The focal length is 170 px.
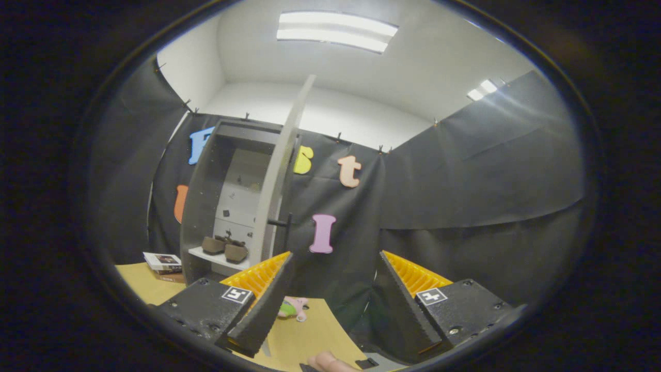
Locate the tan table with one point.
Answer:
(142, 284)

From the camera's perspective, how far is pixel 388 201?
1.116 m

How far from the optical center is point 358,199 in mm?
1136

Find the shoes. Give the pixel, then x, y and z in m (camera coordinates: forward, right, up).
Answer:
[220,247], at (0.533, -0.489, -0.293)

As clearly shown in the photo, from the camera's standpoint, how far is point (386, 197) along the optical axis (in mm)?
1154

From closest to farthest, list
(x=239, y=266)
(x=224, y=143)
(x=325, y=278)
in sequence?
(x=239, y=266) → (x=224, y=143) → (x=325, y=278)

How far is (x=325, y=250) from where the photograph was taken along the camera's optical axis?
1.008m

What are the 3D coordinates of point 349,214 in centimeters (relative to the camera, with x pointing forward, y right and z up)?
(109.4, 9.3, -20.7)

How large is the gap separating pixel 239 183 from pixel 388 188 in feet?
3.163

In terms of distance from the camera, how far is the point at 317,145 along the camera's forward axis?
1199mm

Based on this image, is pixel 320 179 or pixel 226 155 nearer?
pixel 226 155

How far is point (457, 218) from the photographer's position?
55.3 cm

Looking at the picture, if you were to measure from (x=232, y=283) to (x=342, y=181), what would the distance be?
1095 millimetres

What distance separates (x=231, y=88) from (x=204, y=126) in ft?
4.392

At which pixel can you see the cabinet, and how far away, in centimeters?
[227, 206], 72.0 centimeters

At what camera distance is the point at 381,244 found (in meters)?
1.052

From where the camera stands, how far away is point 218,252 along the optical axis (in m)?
0.530

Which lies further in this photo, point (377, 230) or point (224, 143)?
point (377, 230)

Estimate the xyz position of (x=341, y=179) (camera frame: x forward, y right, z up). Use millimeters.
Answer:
(1158, 43, 68)

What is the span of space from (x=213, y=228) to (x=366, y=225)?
945 millimetres
